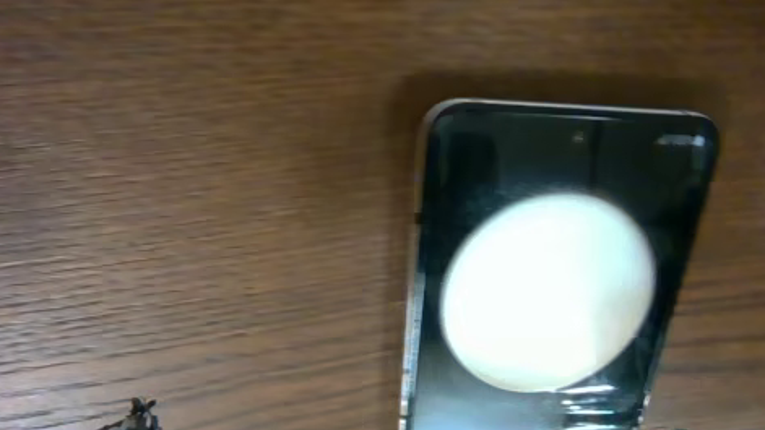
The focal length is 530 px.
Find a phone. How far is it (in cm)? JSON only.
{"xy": [564, 185], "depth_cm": 12.9}
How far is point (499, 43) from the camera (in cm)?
12.0
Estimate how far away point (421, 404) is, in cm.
15.1
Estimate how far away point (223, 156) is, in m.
0.122
